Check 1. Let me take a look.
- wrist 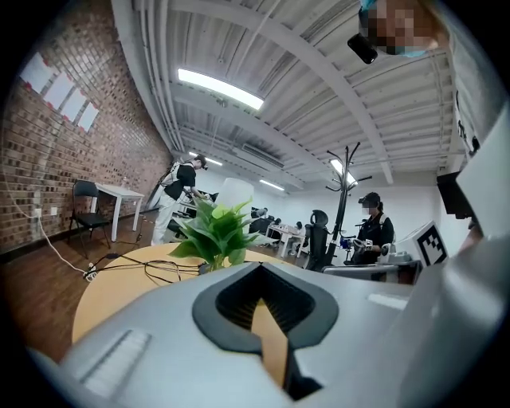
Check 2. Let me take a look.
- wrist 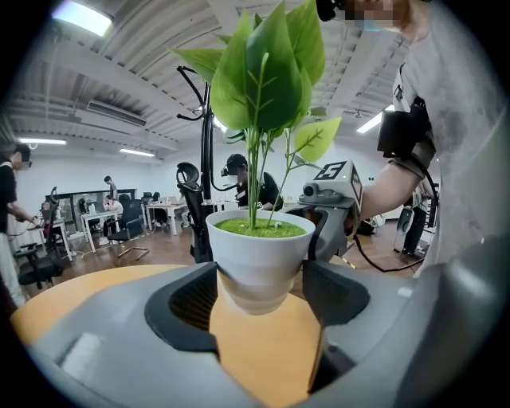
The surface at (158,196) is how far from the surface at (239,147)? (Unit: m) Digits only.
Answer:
3.1
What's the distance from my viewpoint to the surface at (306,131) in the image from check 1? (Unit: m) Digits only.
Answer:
2.4
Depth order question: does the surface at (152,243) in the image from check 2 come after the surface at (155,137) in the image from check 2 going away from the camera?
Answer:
No
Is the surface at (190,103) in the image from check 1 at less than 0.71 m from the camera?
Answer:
No
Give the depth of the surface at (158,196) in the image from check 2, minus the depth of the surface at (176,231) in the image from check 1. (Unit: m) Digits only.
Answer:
1.7
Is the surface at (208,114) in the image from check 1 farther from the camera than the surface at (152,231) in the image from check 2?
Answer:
No
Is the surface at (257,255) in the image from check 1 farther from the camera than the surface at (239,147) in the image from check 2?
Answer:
No
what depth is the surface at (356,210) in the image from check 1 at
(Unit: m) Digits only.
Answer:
3.2
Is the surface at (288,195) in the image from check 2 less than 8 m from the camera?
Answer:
Yes
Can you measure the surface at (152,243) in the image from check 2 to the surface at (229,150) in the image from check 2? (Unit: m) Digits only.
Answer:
3.4
